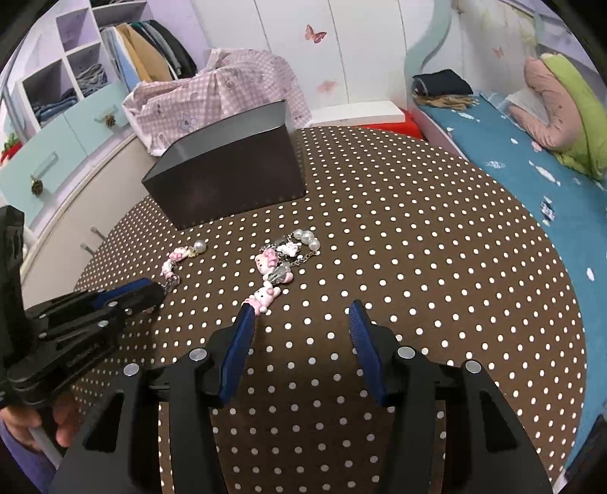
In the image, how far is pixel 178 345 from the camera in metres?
0.144

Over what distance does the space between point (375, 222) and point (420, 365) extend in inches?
4.67

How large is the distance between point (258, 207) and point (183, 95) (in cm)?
74.4

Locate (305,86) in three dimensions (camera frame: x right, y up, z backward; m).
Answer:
(0.045, 1.030, -1.185)

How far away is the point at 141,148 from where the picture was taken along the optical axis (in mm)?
759

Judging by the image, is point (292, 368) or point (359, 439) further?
point (292, 368)

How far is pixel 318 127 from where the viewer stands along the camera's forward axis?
0.297 meters

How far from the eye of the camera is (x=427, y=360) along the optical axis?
6.7cm

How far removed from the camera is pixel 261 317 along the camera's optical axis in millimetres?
142

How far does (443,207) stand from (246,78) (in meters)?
0.886

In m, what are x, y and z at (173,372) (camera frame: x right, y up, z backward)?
(-0.040, -0.038, -0.061)

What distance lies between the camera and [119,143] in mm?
711

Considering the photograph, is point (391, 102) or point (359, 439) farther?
point (391, 102)

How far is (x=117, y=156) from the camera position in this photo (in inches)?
25.45

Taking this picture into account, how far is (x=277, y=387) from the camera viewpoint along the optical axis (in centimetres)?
11.2

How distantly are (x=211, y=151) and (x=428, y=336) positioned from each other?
0.194 m

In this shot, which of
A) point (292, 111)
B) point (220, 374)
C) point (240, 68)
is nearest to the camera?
point (220, 374)
